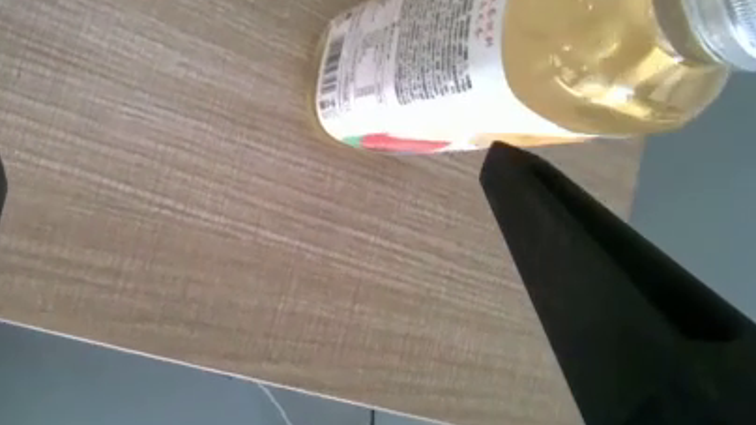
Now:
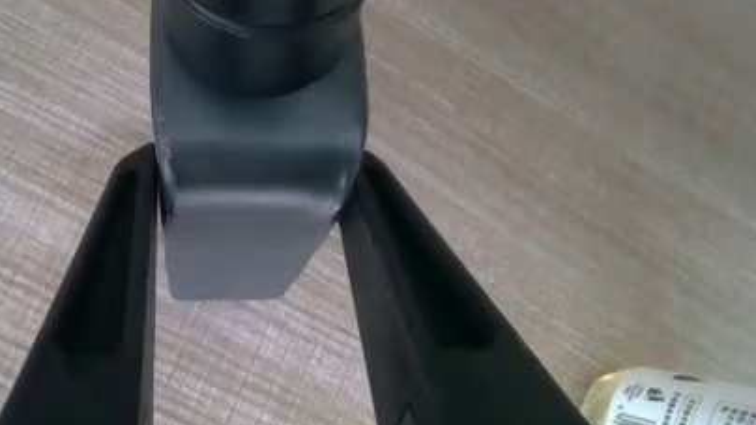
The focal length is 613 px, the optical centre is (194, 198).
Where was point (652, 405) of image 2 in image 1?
[344, 25]
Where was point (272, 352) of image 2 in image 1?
[47, 21]
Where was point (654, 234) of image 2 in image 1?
out of view
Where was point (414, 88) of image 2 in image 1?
out of view
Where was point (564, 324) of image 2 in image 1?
out of view
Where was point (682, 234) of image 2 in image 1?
out of view
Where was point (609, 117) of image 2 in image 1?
out of view
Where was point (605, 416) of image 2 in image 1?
[326, 50]
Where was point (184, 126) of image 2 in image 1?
out of view
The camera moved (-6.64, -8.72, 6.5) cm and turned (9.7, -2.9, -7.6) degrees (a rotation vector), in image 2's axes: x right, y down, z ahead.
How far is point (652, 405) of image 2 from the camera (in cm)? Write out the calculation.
In image 1: (344, 25)
Lens distortion: small
With the camera's turn undone = (344, 25) rotated by (-9.7, 2.9, 7.6) degrees = (387, 154)
Parallax in x = 387 - 652 = -265 px
Pixels from centre = 387 - 194 = 193 px
Depth = (focal length * move right - pixels from centre * move ahead) / parallax = (613 * (-6.64) - 193 * 6.5) / (-265) = (-4070.32 - 1254.5) / (-265) = -5324.82 / (-265) = 20.1 cm
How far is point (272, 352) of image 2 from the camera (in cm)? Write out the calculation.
In image 1: (47, 21)
Lens distortion: small
With the camera's turn undone = (47, 21) rotated by (-9.7, 2.9, 7.6) degrees = (101, 115)
Parallax in y = 115 - 352 = -237 px
Pixels from centre = 115 - 198 = -83 px
Depth = (focal length * move down - pixels from centre * move ahead) / parallax = (613 * (-8.72) - (-83) * 6.5) / (-237) = (-5345.36 - (-539.5)) / (-237) = -4805.86 / (-237) = 20.3 cm
